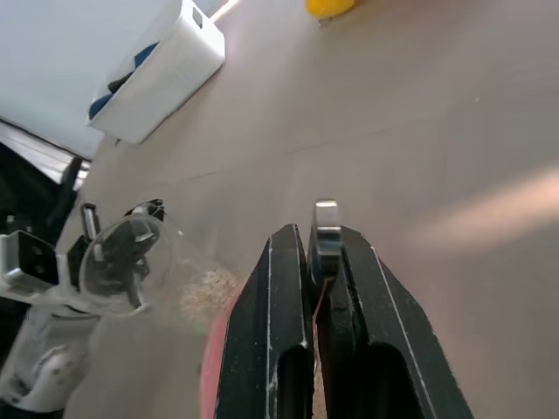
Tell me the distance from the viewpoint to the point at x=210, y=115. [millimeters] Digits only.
449
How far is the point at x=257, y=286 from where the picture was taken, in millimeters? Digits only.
69
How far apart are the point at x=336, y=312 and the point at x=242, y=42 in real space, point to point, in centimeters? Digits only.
47.6
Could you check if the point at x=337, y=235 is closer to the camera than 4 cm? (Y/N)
N
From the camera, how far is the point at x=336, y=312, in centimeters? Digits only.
6.4
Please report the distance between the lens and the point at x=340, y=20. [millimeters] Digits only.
322
